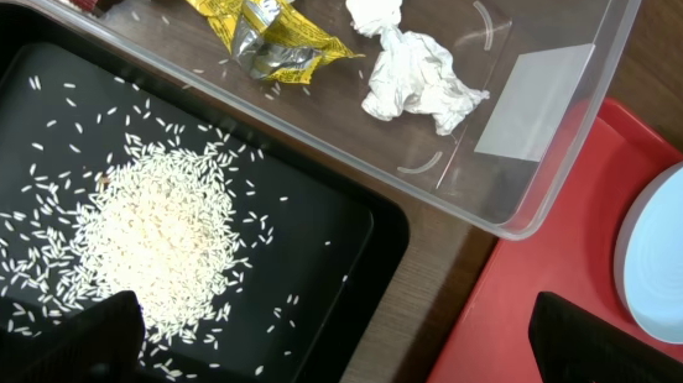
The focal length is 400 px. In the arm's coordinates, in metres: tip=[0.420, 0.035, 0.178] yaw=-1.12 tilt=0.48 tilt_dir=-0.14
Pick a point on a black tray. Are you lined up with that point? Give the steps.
Black tray: pixel (8, 45)
Spot straight below the gripper: (262, 204)
Offset right in the image ≈ -0.140 m
Offset up in the image ≈ 0.094 m
Image right, in the arm's axes = (cos(yaw), sin(yaw)) = (cos(-1.12), sin(-1.12)) = (0.436, -0.900)
Image up, in the arm's axes = (-sin(yaw), cos(yaw)) = (0.900, 0.436)
Move = offset right × image right + offset up × image up = -0.140 × (0.436, -0.900) + 0.094 × (0.900, 0.436) = (0.024, 0.167) m
Goal = tip + move = (0.420, 0.035) + (0.024, 0.167) = (0.444, 0.202) m
Length of the move = √(0.024² + 0.167²) = 0.169 m
Lined up (within 0.02 m)? 0.169 ≥ 0.02, so no
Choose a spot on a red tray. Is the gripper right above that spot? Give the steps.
Red tray: pixel (557, 262)
Spot straight below the gripper: (262, 204)
Offset right in the image ≈ 0.256 m
Offset up in the image ≈ -0.061 m
Image right, in the arm's axes = (cos(yaw), sin(yaw)) = (cos(-1.12), sin(-1.12)) = (0.436, -0.900)
Image up, in the arm's axes = (-sin(yaw), cos(yaw)) = (0.900, 0.436)
Move = offset right × image right + offset up × image up = 0.256 × (0.436, -0.900) + (-0.061) × (0.900, 0.436) = (0.057, -0.257) m
Goal = tip + move = (0.420, 0.035) + (0.057, -0.257) = (0.477, -0.222) m
Length of the move = √(0.057² + (-0.257)²) = 0.263 m
Lined up (within 0.02 m)? 0.263 ≥ 0.02, so no
